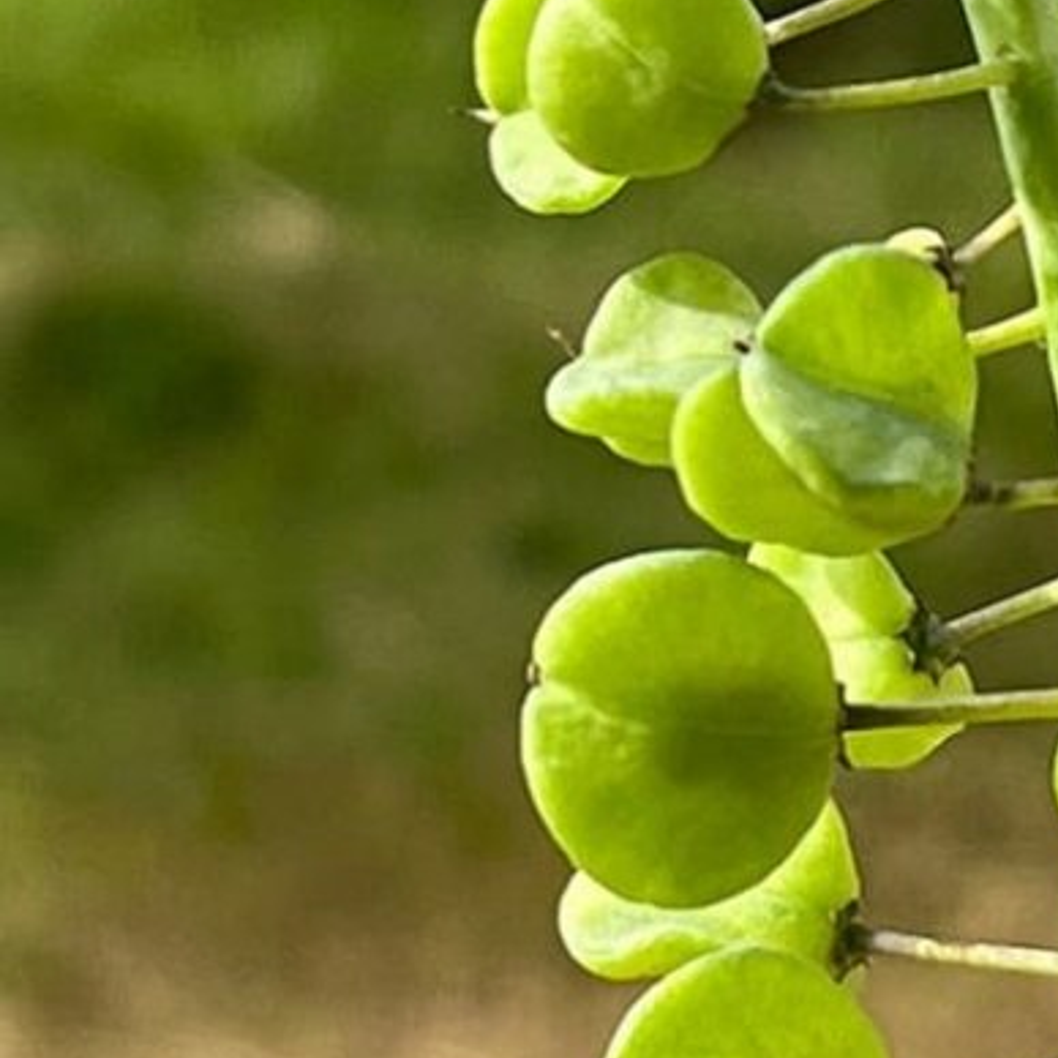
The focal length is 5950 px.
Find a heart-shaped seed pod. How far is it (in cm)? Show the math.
Location: (680, 723)
Opposite edges: (674, 903), (683, 549)
Span in the image = √((683 - 674)² + (903 - 549)²) = 354 px
Actual span ≈ 1.1 cm
Depth = focal length · actual span / span in the image = 5950 · 1.1 / 354 = 18.5 cm
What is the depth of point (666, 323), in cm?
19.4
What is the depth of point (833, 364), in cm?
17.9
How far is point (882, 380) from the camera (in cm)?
18.0
